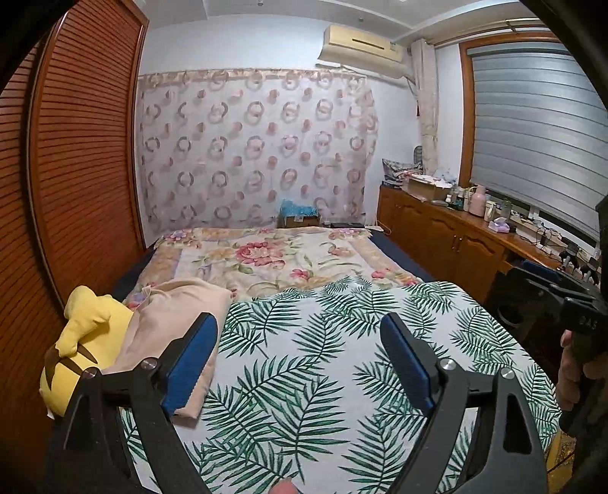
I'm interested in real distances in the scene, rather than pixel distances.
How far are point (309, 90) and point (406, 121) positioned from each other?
107.3 centimetres

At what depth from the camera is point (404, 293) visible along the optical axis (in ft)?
1.53

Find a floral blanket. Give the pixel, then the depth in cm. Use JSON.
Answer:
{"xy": [266, 258], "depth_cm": 114.1}

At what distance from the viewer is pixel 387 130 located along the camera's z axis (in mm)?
2000

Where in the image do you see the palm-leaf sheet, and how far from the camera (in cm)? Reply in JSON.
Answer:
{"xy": [323, 342], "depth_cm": 32.9}

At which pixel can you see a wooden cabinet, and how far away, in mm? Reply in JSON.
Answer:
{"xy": [453, 234], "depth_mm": 1375}

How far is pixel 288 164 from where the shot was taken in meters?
1.99

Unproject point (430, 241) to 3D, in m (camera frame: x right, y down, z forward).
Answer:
(1.020, -0.115, 1.609)

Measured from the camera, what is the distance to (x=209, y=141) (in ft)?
5.73

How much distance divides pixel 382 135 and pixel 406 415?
239.1 cm

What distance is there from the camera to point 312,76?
1646 mm

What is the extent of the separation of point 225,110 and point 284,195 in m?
0.94

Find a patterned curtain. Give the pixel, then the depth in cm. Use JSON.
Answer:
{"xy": [255, 152], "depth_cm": 188.3}

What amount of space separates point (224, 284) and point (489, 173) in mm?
2049

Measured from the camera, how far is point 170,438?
0.04m

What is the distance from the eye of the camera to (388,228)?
7.148ft

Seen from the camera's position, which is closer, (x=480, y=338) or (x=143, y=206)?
(x=480, y=338)

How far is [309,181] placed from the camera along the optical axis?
208.4cm

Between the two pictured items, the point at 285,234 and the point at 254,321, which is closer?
the point at 254,321

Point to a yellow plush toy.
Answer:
[82,342]

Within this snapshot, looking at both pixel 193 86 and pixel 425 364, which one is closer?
pixel 425 364

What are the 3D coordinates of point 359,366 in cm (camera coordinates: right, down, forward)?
(8.3, 14.8, 28.7)

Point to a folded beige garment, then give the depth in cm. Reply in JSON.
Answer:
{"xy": [179, 323], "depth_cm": 29.2}
